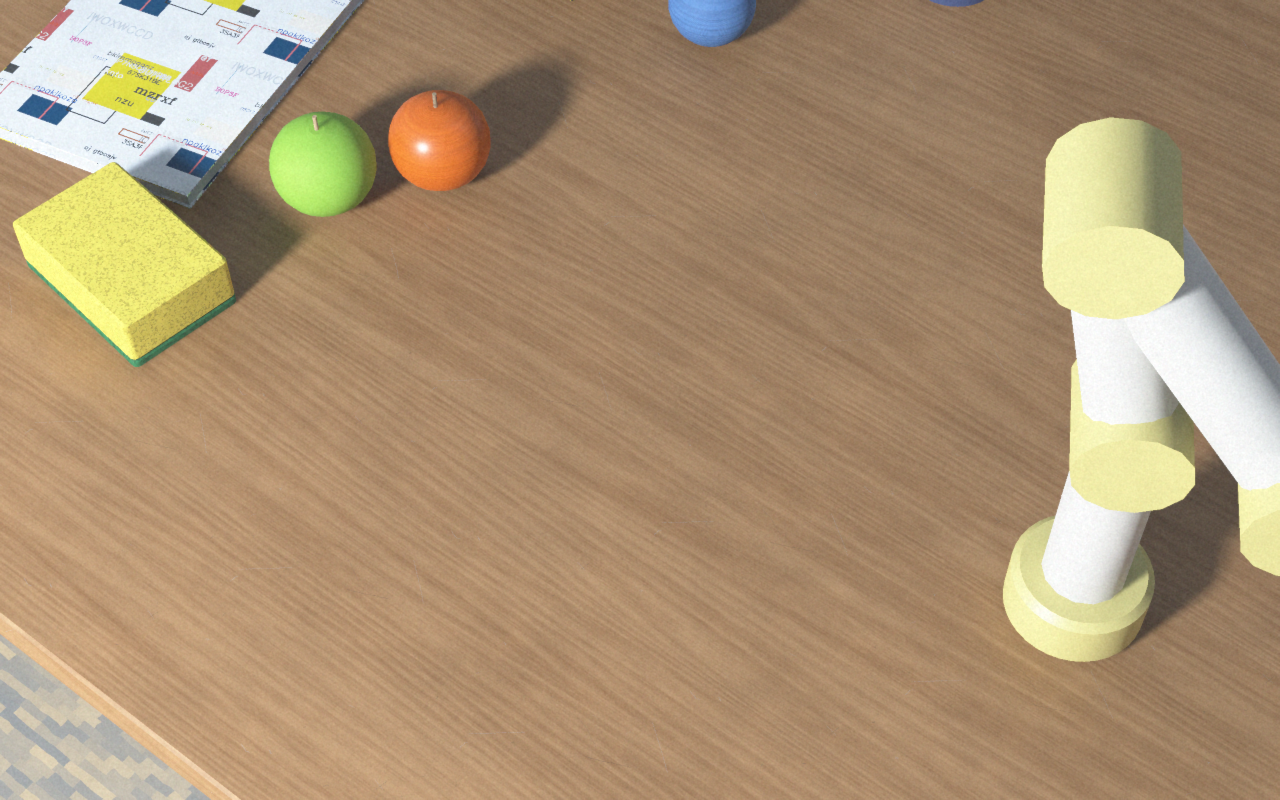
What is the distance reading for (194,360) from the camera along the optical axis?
111.8 centimetres

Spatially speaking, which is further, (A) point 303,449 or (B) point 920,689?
(A) point 303,449

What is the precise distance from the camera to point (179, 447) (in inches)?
42.54

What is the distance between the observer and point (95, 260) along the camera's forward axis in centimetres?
111.3

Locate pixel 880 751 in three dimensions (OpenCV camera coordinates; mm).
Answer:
(119, 174, 967)

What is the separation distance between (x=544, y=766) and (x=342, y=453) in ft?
0.733

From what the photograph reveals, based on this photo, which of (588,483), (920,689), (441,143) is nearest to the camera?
(920,689)

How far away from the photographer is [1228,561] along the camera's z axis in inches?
40.74

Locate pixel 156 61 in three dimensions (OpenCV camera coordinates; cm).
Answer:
(-31.0, -21.7, 125.3)

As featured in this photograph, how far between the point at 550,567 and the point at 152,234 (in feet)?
1.022

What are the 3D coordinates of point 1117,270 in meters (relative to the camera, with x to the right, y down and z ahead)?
(0.189, -0.051, 0.772)

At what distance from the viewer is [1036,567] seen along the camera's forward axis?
3.252 ft

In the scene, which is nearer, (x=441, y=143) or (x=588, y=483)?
(x=588, y=483)

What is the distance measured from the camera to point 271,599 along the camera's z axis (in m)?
1.021

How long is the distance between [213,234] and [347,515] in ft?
0.745

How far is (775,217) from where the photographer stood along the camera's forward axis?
118.6 centimetres

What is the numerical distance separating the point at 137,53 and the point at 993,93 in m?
0.551

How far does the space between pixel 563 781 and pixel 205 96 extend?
525 millimetres

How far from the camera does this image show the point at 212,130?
121.5 centimetres

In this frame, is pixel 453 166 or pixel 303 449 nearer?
pixel 303 449

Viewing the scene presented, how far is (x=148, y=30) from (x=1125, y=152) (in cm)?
72.5

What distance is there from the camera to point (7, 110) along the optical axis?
1.225 metres

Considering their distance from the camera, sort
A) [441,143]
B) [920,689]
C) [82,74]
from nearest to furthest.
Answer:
[920,689]
[441,143]
[82,74]
